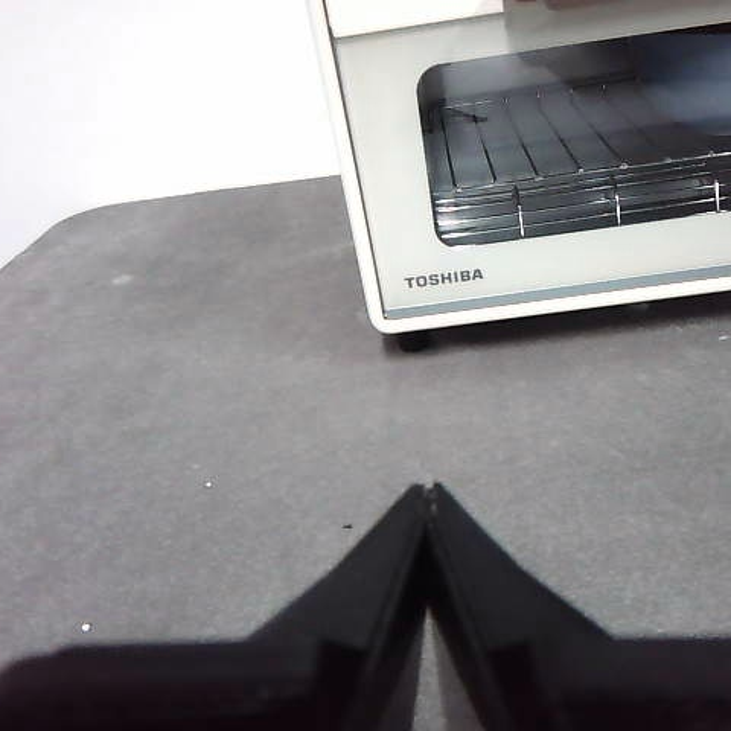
Prompt: Can you tell me the distance from the gripper's fingers to the oven @ x=635, y=197?
Response: 10.6 inches, roughly.

